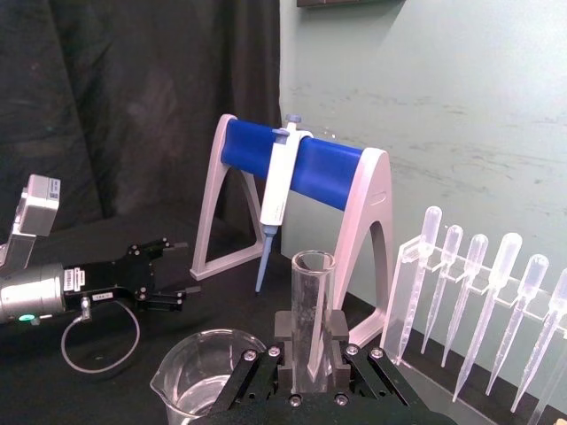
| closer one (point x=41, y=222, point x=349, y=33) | point x=41, y=222 |
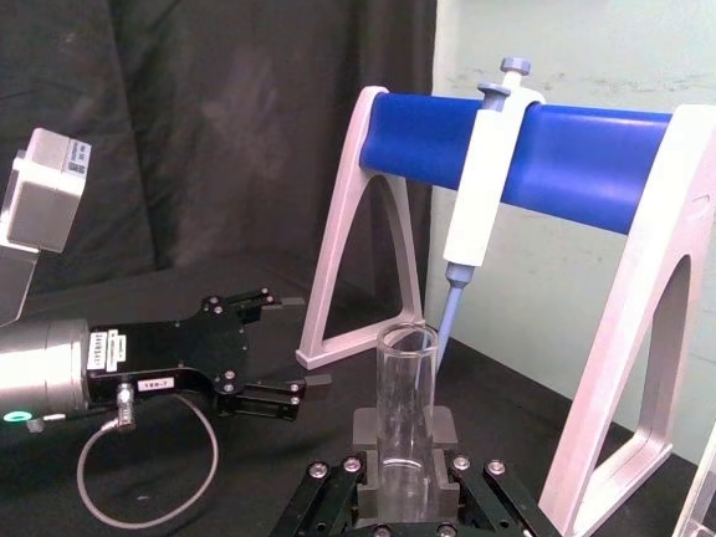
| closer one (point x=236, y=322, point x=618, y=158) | point x=618, y=158 |
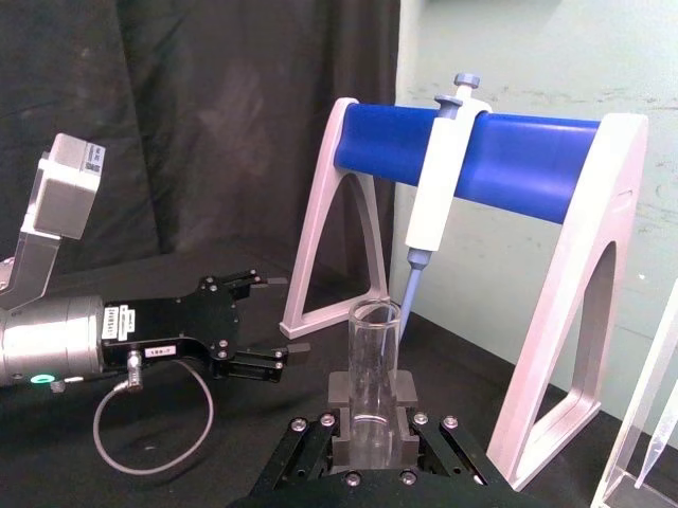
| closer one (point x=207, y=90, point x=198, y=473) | point x=198, y=473 |
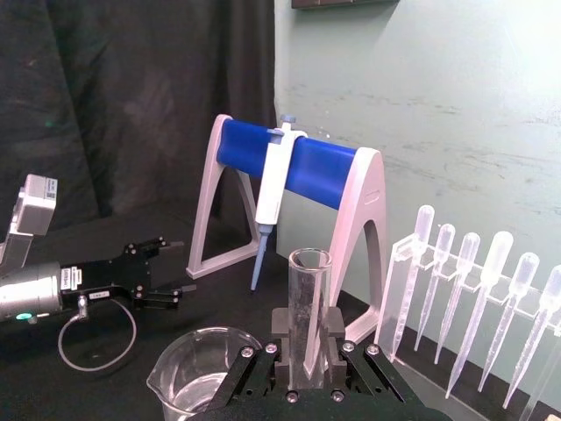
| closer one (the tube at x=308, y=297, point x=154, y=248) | tube at x=308, y=297 |
